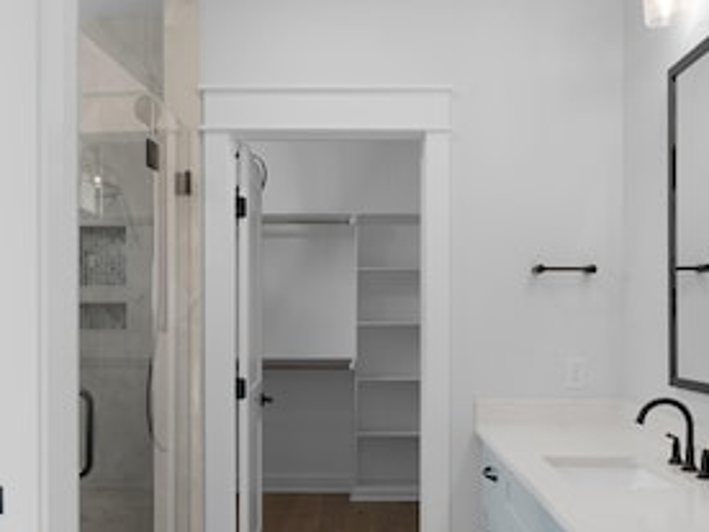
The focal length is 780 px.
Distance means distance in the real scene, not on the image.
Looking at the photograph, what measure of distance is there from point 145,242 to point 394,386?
11.6 feet

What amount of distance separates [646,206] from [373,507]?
335cm

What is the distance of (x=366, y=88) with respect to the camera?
3.08 meters

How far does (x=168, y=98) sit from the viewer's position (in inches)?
120

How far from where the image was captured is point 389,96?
10.1 ft

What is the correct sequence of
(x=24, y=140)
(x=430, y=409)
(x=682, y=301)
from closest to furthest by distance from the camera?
(x=24, y=140) → (x=682, y=301) → (x=430, y=409)

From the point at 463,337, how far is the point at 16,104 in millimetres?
1977

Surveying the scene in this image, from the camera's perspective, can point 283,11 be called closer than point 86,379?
No

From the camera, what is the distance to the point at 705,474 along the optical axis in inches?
79.3

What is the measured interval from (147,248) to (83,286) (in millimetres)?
434

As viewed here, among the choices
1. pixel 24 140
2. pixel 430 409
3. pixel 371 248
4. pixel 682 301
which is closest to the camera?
pixel 24 140

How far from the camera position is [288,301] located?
5911 millimetres

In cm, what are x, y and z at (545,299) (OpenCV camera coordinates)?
(76, 14, 304)

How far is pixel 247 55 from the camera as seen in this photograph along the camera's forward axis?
10.2 ft

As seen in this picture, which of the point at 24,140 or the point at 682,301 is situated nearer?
the point at 24,140

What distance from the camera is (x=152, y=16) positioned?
12.3ft

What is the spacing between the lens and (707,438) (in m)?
2.19

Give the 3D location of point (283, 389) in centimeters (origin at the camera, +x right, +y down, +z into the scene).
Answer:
(-54, 97, 593)

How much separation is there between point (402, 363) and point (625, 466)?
346cm

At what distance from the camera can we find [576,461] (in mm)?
2329

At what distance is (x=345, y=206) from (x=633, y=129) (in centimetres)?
299

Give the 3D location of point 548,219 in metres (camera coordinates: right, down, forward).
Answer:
(0.77, -0.17, 3.07)

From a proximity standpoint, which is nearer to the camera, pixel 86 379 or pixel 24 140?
pixel 24 140
